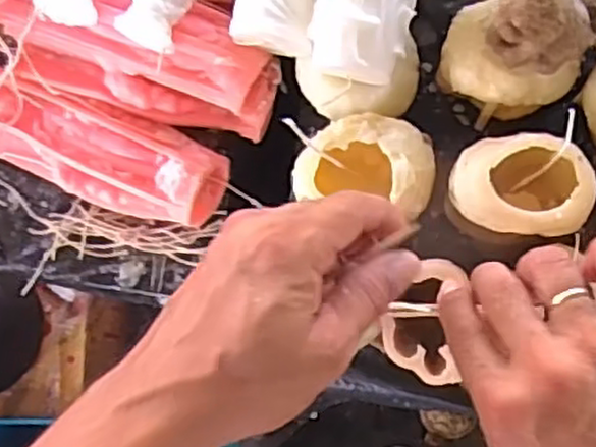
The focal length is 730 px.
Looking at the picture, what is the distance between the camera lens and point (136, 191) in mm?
492

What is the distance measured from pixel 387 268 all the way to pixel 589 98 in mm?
202

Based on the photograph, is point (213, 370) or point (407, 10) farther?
point (407, 10)

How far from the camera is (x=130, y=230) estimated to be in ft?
1.71

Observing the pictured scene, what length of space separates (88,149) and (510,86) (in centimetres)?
27.0

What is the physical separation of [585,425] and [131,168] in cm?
32.4

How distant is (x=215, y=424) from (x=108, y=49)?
0.27 meters

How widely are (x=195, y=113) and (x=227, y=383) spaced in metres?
0.25

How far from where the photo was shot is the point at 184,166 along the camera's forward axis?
47.4 centimetres

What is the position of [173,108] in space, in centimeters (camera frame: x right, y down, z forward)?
(-7.8, -7.4, 49.5)

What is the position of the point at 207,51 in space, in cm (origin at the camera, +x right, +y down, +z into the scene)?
(-5.2, -10.3, 45.6)

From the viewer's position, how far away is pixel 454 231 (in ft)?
1.59

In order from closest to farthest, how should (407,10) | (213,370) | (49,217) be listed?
(213,370)
(407,10)
(49,217)

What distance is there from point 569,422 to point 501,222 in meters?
0.13

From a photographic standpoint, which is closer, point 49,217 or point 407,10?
point 407,10

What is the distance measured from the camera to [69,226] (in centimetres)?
51.7

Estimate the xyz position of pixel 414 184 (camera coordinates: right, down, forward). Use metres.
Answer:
(0.067, -0.022, 0.417)

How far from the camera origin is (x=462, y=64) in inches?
17.08

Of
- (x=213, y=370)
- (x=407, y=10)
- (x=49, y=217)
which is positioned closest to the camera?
(x=213, y=370)

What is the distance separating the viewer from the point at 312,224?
305mm

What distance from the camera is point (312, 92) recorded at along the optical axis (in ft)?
1.47

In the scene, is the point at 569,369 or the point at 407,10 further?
the point at 407,10

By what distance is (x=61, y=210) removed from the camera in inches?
20.92
